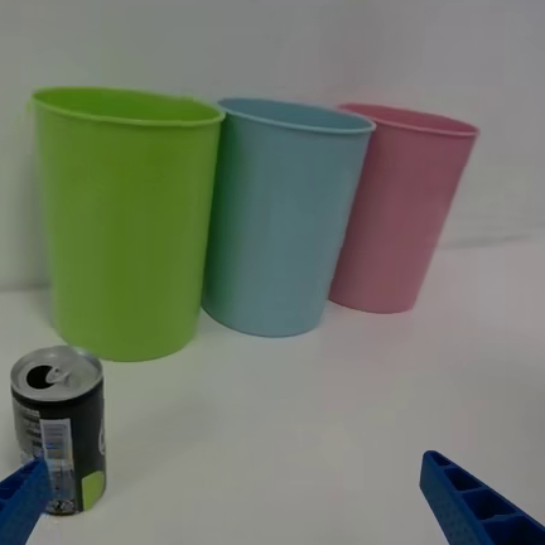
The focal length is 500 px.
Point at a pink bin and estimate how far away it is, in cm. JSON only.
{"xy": [409, 181], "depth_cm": 54.6}
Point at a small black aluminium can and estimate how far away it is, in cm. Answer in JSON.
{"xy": [58, 405], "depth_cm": 27.8}
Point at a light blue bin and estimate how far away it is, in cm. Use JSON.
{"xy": [283, 197], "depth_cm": 46.8}
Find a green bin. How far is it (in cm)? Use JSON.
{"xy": [128, 199], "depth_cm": 39.8}
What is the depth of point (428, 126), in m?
0.639
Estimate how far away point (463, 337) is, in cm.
61.5
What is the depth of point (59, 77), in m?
0.487
